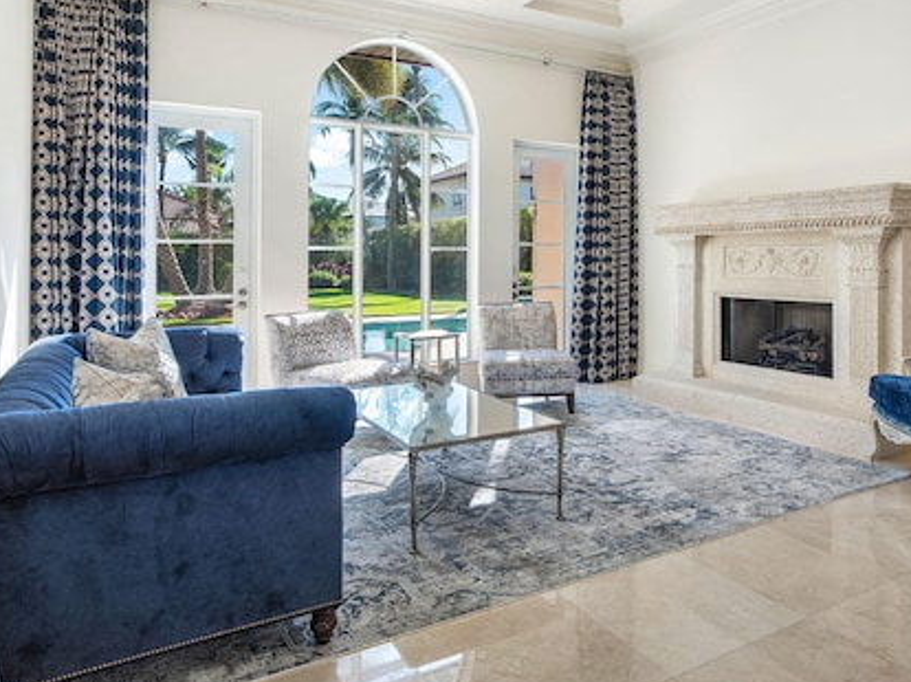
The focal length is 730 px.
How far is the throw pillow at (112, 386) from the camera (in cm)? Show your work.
Opposite edges: (70, 391), (165, 391)
Real size ~ 30.3 cm
Apparent size = 165 - 70 = 95 px
Depth = focal length * real size / apparent size = 730 * 30.3 / 95 = 232.8 cm
